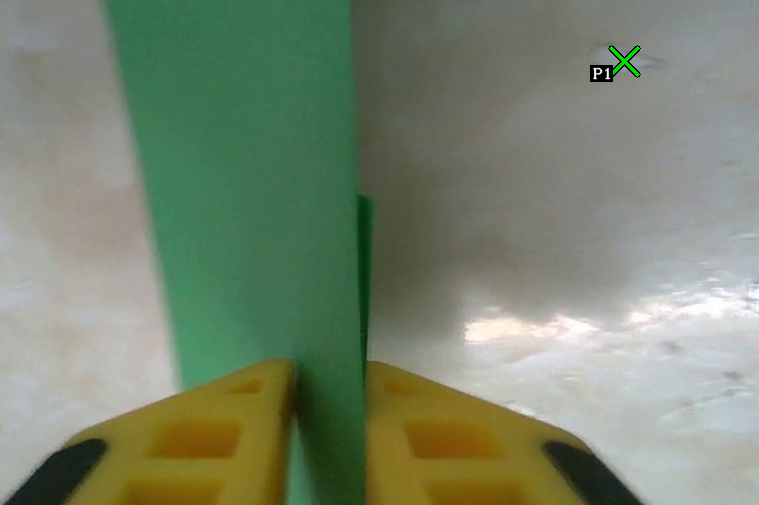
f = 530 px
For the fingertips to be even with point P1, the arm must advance 3.3 centimetres.
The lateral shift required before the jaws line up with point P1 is 5.7 centimetres right.
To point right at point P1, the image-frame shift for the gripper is up.
